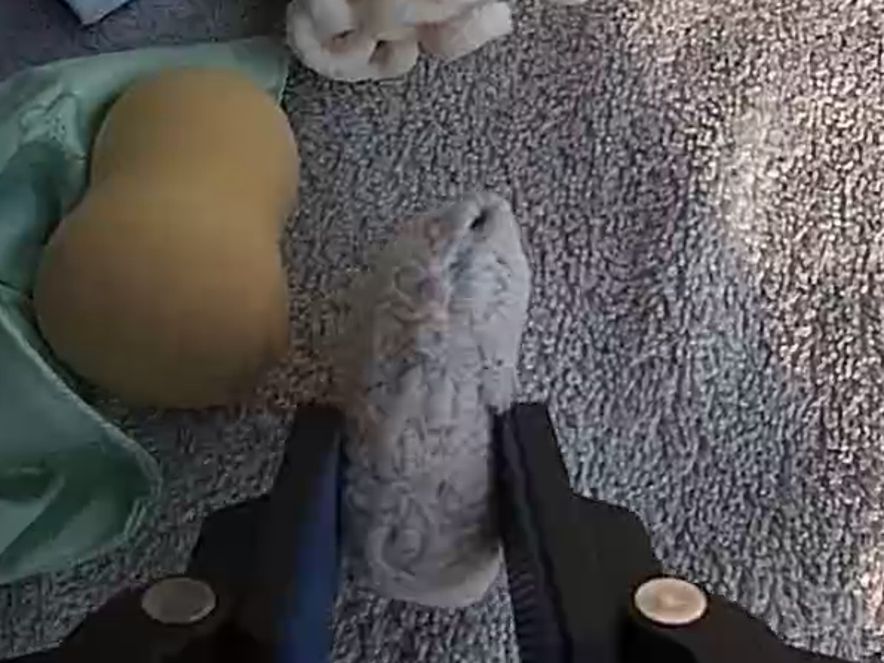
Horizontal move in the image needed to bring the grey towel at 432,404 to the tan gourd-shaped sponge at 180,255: left.
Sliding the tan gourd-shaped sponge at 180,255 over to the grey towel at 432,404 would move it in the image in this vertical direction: down.
